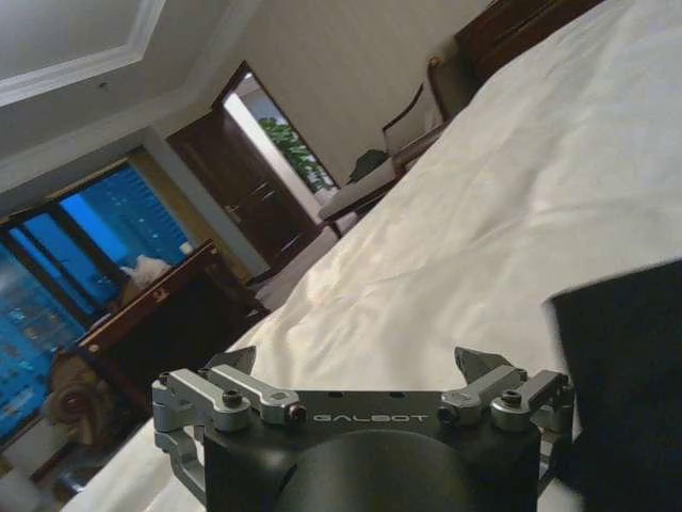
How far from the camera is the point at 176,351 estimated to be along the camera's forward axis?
8.947 ft

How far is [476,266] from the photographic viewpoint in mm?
356

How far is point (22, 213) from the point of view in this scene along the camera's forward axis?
3.899 meters

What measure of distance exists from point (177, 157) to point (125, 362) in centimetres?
262.2

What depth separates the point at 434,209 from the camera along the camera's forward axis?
1.821ft

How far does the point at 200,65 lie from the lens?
437.9cm

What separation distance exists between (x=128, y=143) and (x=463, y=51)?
3.431m

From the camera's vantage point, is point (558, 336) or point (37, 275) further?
point (37, 275)

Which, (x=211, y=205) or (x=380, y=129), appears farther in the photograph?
(x=211, y=205)

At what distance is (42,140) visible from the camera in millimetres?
3655

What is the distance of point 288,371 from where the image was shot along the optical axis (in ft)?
1.371

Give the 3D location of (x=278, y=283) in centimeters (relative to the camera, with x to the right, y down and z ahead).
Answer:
(-58.7, 24.2, 427.2)

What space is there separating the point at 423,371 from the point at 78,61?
3.965m

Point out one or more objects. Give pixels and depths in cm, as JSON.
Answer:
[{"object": "shirt", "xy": [629, 373], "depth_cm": 17.9}]

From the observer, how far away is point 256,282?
489.8cm

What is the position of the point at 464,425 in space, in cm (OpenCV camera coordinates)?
(3.7, 4.8, 12.0)

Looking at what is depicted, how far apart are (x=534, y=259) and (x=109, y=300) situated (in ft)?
14.746

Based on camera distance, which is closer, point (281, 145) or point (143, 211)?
point (143, 211)
